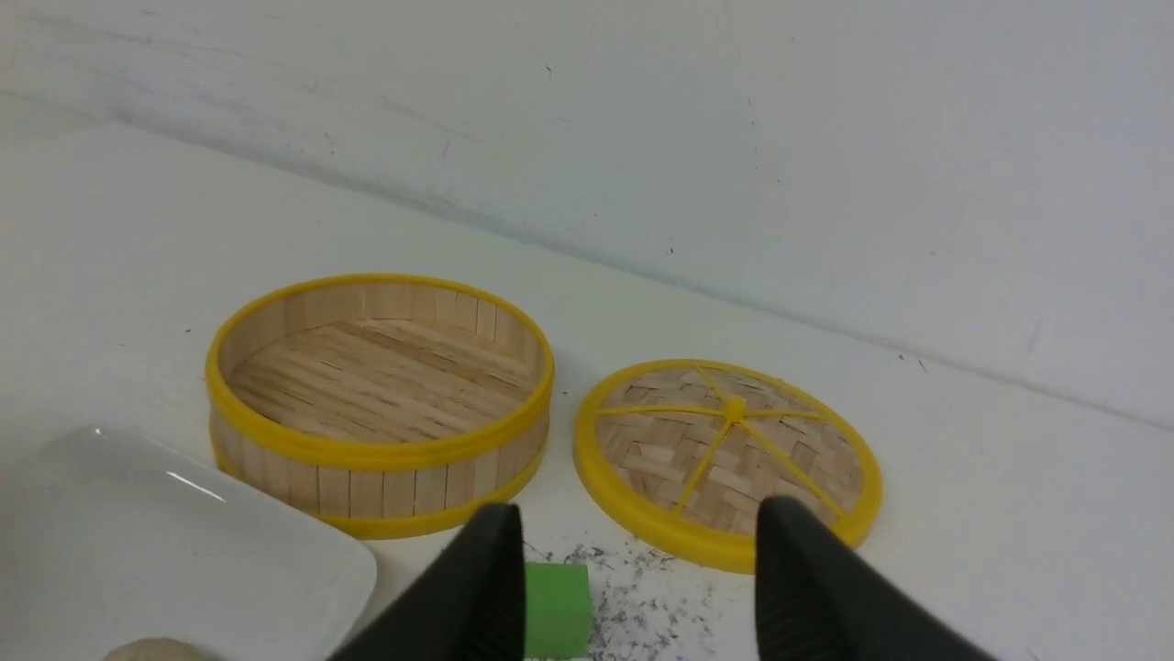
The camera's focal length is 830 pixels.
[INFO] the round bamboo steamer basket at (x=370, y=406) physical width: 20.1 cm.
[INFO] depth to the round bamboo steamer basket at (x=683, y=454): 56.1 cm.
